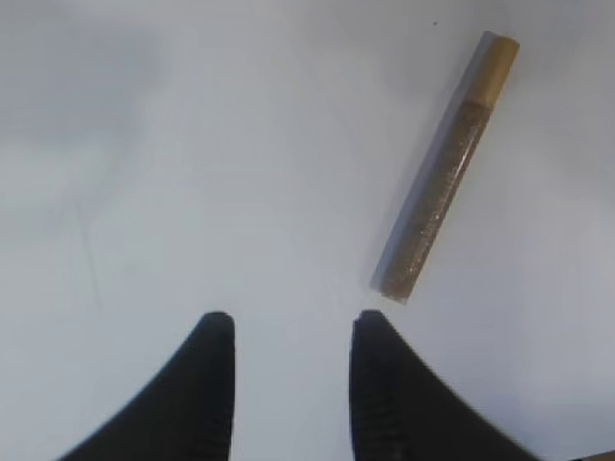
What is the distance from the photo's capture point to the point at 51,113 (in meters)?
0.246

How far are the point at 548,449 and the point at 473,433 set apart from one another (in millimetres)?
288

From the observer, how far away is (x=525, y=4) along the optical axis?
11.15 inches

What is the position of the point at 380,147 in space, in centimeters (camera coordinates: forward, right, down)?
(28.1, 3.4, -3.8)

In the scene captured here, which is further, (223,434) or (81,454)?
(223,434)

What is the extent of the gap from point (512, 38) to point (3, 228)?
238 mm

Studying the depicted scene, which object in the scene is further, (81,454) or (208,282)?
(208,282)

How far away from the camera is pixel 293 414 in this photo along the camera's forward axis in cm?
29.5

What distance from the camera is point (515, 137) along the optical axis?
0.295 m

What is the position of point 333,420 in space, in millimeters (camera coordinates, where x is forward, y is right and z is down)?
(300, 12, 91)

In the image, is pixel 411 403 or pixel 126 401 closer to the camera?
pixel 411 403

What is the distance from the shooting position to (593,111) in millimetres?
301

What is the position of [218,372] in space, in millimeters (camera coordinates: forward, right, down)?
(96, -14, 22)

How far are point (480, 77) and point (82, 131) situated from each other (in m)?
0.178

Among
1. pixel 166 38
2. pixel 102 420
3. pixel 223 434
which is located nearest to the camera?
pixel 223 434

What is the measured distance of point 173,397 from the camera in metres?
0.086

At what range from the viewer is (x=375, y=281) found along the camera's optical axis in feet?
0.960

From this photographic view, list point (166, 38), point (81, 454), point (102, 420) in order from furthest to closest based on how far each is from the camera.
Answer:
1. point (102, 420)
2. point (166, 38)
3. point (81, 454)

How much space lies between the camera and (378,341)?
4.12 inches

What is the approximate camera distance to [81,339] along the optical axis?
0.266 meters

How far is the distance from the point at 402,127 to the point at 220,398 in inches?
8.07

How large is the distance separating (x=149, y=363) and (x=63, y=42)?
143mm

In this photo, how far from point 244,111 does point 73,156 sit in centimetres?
7.5
